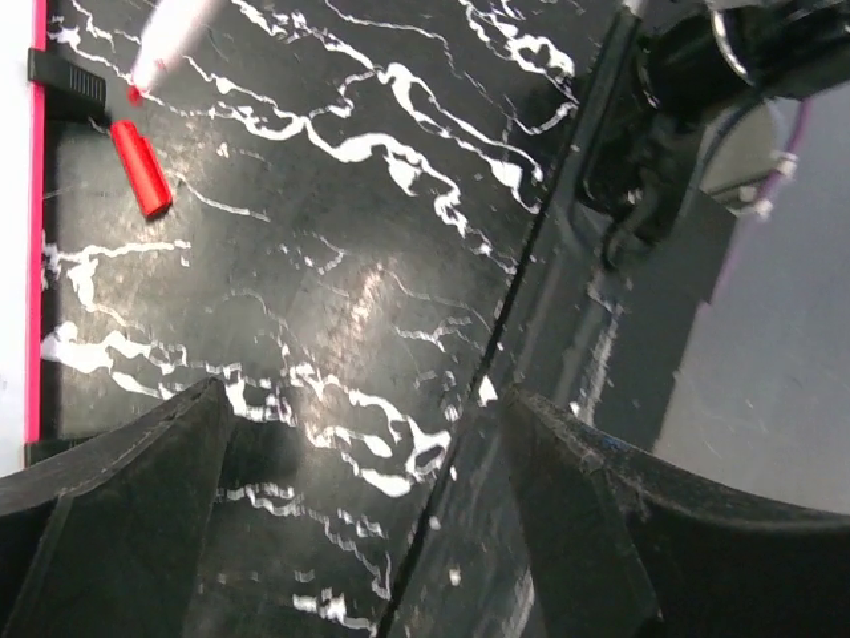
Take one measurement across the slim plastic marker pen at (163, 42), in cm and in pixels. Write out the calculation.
Real span ≈ 2.0 cm
Opposite edges: (144, 30), (183, 55)
Apparent span = √((183 − 144)² + (55 − 30)²) = 46 px
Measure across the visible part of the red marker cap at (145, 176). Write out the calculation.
Real span ≈ 4.3 cm
Opposite edges: (122, 121), (161, 212)
Apparent span = √((161 − 122)² + (212 − 121)²) = 99 px
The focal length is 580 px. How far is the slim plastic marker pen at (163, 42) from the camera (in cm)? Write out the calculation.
Distance from the camera = focal length × real span ÷ apparent span = 580 × 2.0 ÷ 46 = 25.2 cm
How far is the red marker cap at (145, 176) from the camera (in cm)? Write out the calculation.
Distance from the camera = focal length × real span ÷ apparent span = 580 × 4.3 ÷ 99 = 25.2 cm
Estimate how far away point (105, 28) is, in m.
0.26
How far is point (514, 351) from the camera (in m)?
0.31
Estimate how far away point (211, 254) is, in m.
0.27
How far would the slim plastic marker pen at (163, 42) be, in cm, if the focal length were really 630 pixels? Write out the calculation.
Distance from the camera = focal length × real span ÷ apparent span = 630 × 2.0 ÷ 46 = 27.4 cm
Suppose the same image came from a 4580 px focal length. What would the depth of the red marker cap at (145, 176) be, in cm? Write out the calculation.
Distance from the camera = focal length × real span ÷ apparent span = 4580 × 4.3 ÷ 99 = 198.9 cm
